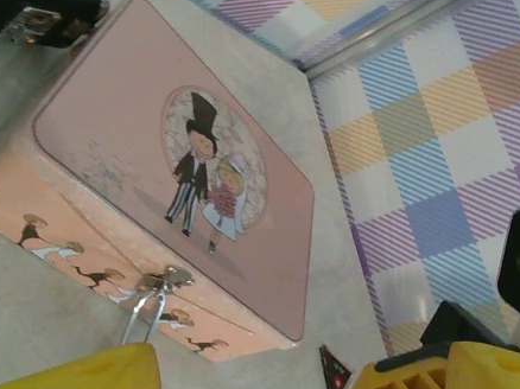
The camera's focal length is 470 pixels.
Which side of centre, right or left, is the only one the part of the pink box seen at (137,172) is present in?
left

To slide the pink box seen at (137,172) toward the centre of the photo, which side of it should you push on, left or right?
left

